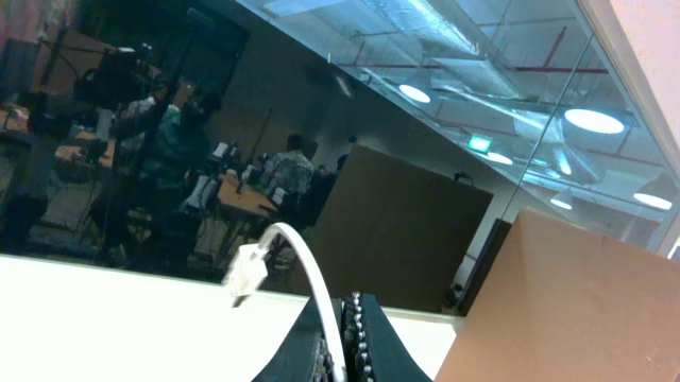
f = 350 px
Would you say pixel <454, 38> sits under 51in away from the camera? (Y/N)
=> Y
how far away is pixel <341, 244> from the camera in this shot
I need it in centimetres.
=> 73.1cm
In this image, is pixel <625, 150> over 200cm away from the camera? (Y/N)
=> N
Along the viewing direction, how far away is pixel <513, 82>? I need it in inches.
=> 34.3in
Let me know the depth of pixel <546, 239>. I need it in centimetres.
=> 89.6cm
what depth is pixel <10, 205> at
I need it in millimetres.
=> 430mm
